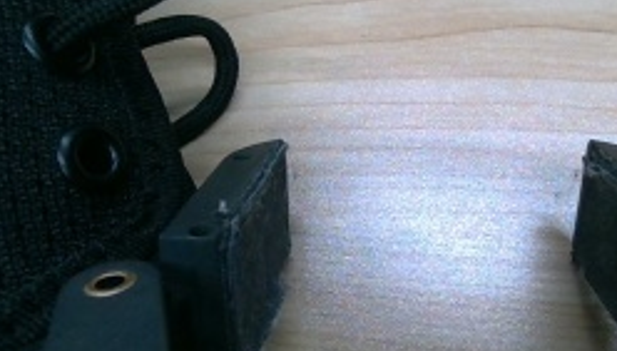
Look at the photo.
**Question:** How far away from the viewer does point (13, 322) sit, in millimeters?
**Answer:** 74 mm

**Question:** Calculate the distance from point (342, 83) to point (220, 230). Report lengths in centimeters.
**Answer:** 7.2 cm

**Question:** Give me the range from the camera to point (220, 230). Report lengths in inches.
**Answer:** 2.8 in

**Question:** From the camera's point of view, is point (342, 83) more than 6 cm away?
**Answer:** yep

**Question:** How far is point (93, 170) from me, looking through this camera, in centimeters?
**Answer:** 9.5 cm

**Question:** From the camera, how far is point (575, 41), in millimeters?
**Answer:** 131 mm

